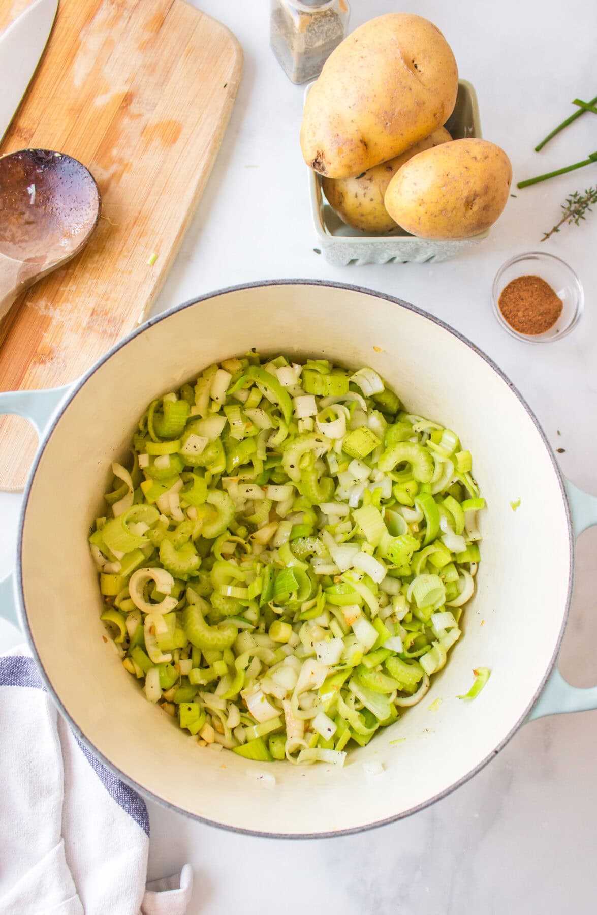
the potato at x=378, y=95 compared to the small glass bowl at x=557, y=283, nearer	The potato
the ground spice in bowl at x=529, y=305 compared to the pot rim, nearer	The pot rim
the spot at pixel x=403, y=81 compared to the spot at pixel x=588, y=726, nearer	The spot at pixel x=403, y=81
